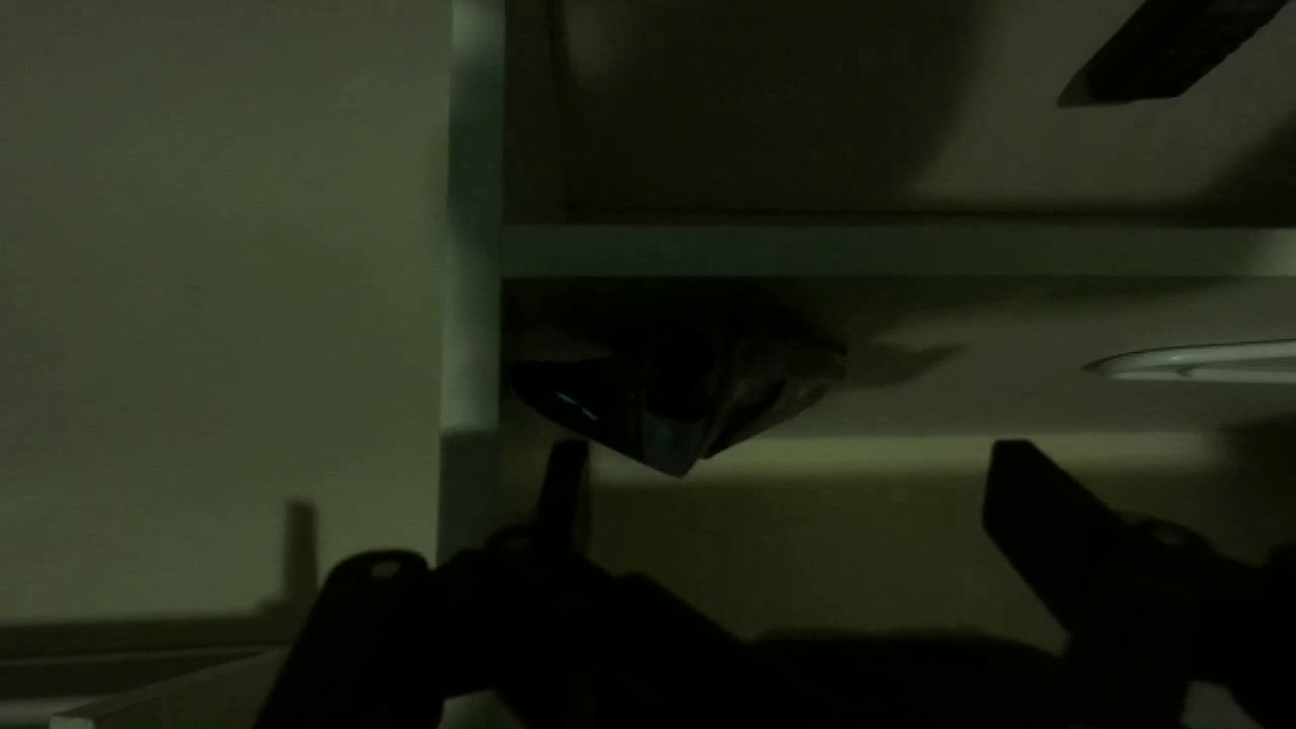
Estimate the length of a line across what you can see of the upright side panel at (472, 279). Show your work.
Physical span ≈ 1.3 cm
Opposite edges: (444, 279), (501, 280)
Apparent span = √((501 − 444)² + (280 − 279)²) = 57 px
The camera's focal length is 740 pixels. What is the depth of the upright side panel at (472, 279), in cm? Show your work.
Depth = focal length × physical span / apparent span = 740 × 1.3 / 57 = 16.9 cm
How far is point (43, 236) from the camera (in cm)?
54.4
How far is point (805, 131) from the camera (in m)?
0.48
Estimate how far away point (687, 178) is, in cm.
53.9
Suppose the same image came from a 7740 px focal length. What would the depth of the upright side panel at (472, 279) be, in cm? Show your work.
Depth = focal length × physical span / apparent span = 7740 × 1.3 / 57 = 176.5 cm
